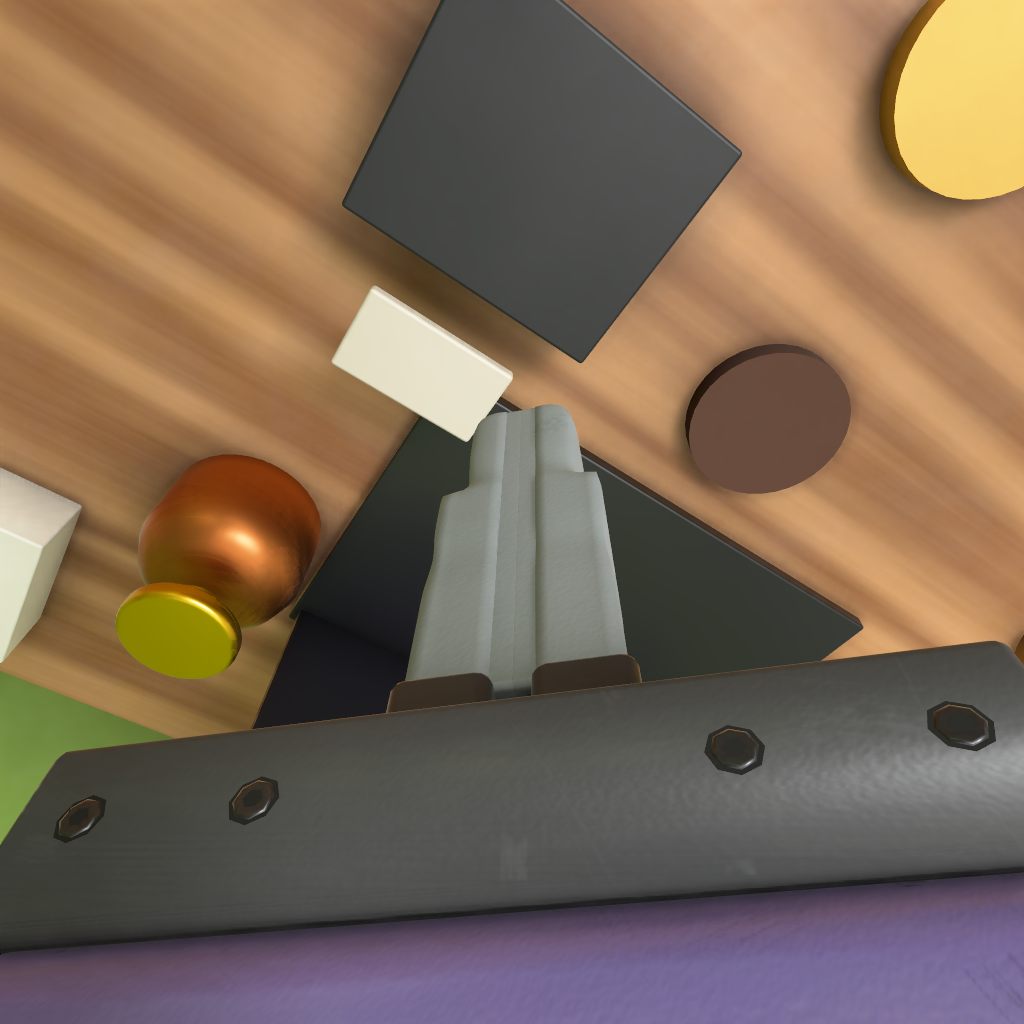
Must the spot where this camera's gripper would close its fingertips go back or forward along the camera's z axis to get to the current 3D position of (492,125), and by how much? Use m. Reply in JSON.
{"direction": "forward", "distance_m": 0.153}

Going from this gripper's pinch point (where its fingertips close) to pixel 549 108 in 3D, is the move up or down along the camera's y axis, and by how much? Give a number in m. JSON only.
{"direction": "up", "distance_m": 0.163}

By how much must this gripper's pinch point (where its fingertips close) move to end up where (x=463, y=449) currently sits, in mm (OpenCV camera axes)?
(-35, -30, 293)

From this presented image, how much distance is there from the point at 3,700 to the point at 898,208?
2.811ft

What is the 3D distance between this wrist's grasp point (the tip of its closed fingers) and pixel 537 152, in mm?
218

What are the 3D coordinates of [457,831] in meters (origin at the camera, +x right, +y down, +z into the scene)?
(-0.004, 0.026, 0.058)

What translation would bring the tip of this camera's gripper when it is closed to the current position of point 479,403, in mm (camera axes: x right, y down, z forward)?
(-21, -45, 204)

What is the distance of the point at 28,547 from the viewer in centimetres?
45.2

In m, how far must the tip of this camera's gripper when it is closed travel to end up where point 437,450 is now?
0.30

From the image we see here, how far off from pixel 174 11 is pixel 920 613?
1.949ft

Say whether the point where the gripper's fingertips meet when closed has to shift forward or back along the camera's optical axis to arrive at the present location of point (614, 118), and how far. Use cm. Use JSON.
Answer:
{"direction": "forward", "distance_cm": 15.1}

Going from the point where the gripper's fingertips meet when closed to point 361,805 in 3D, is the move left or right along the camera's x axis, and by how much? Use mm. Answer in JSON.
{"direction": "left", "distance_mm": 18}

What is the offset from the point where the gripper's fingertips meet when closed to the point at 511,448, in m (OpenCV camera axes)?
(-0.005, -0.002, -0.021)

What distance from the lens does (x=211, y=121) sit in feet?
1.17

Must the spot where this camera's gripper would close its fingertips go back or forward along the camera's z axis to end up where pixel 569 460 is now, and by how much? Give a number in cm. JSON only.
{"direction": "back", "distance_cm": 2.7}

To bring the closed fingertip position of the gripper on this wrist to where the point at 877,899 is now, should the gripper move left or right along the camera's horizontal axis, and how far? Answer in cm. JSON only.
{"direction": "right", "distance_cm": 2.0}

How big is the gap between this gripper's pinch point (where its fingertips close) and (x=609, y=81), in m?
0.23

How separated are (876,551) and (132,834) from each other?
522 mm

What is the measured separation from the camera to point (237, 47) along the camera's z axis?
13.34 inches

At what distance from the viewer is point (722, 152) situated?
0.31 m
